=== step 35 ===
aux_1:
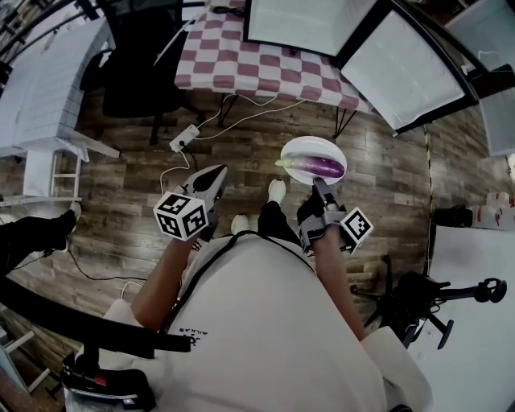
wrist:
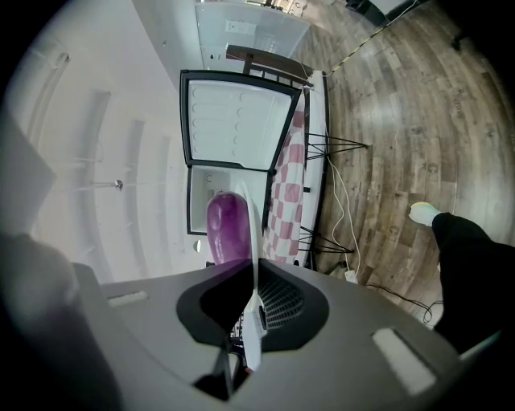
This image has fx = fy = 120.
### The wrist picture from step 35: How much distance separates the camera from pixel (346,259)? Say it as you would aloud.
Ninety centimetres

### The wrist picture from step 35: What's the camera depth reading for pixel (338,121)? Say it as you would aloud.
One hundred three centimetres

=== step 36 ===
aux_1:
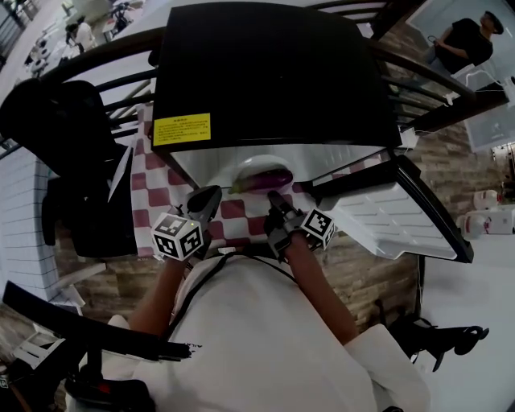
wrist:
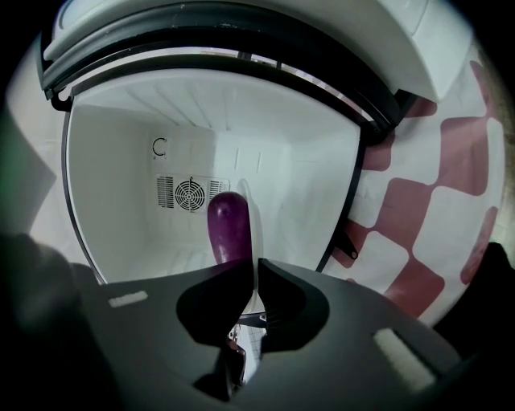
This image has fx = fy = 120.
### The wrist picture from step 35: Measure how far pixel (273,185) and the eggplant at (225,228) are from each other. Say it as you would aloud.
Sixty-three centimetres

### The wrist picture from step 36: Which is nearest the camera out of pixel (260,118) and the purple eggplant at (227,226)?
The purple eggplant at (227,226)

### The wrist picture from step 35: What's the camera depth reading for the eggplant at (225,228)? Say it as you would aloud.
Eleven centimetres

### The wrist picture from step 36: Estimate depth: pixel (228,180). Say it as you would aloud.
Thirty-two centimetres

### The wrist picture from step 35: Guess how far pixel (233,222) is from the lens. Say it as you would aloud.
Eleven centimetres

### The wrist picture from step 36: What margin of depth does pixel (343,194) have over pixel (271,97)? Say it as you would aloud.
Four centimetres

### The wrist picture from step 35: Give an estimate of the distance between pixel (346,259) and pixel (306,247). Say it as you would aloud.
Fifty centimetres

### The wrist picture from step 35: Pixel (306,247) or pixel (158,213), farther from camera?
Pixel (158,213)

